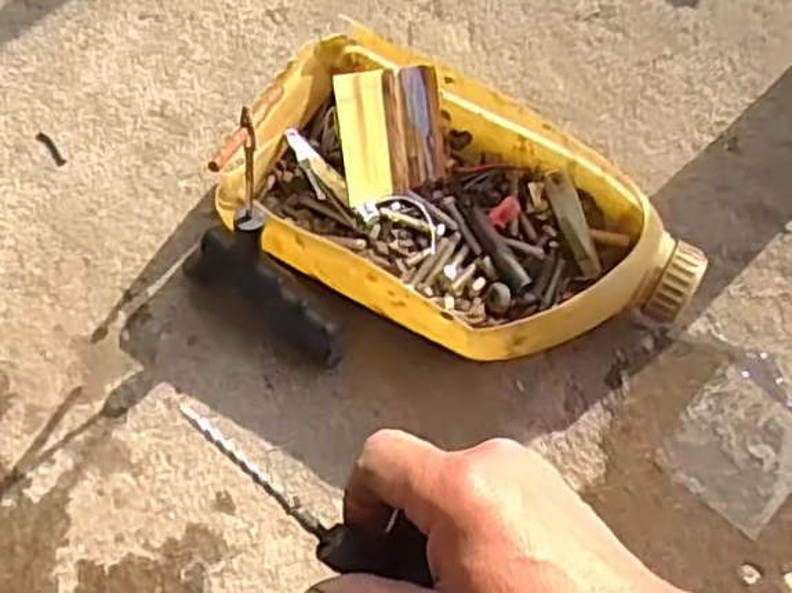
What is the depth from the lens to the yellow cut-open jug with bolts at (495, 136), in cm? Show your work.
Edge pixels: (251, 105), (678, 315)
Real span across the line of sight ~ 26.9 cm
Span in the image = sqrt((678 - 251)**2 + (315 - 105)**2) = 476 px
Focal length ~ 850 px
Distance = focal length * real span / span in the image = 850 * 26.9 / 476 = 48.0 cm
